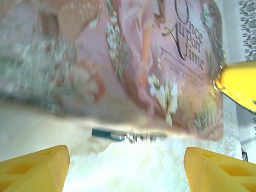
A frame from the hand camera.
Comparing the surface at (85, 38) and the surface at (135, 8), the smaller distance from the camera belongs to the surface at (85, 38).
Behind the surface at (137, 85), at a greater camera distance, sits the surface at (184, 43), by 2 in.
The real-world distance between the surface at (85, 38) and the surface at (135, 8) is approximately 2 in.
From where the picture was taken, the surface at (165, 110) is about 4 in away.
